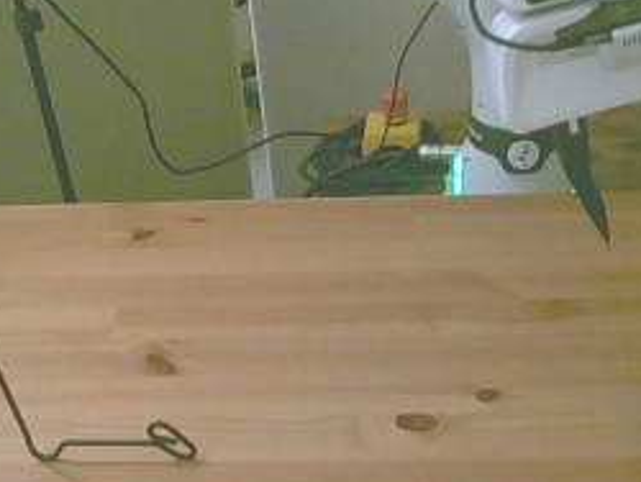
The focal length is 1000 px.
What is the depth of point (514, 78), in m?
0.636
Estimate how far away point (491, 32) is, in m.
0.652
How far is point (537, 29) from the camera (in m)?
0.618
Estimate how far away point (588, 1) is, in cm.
61.3
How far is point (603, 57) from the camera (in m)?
0.638
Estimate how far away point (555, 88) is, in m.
0.644
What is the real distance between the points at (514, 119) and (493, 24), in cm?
6.3
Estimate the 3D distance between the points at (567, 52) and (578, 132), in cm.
5.6
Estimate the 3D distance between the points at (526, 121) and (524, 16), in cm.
7.2
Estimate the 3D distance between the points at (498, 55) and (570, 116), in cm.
6.9
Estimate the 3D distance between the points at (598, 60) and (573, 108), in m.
0.035
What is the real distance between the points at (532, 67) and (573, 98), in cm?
3.5
